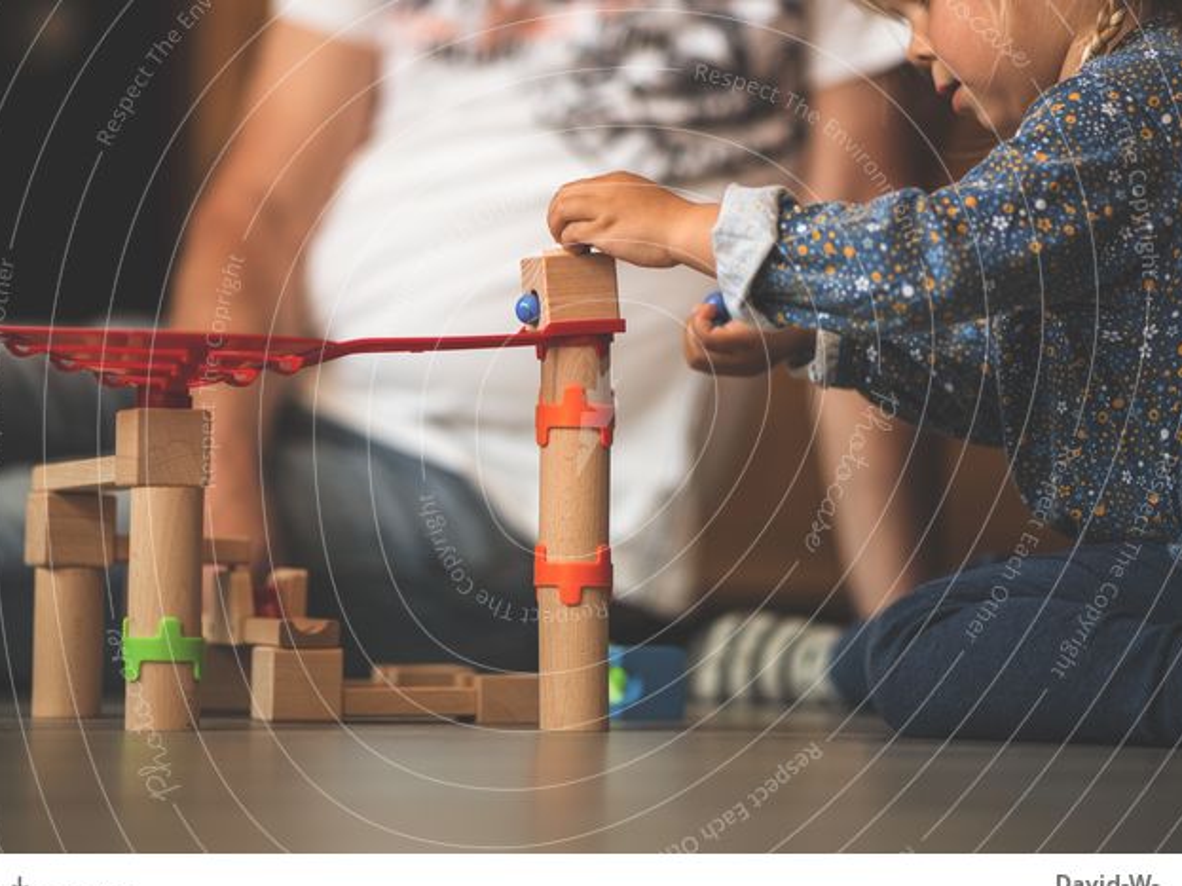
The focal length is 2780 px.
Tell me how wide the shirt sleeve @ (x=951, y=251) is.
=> roughly 13 cm
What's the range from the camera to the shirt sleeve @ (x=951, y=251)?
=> roughly 141 cm
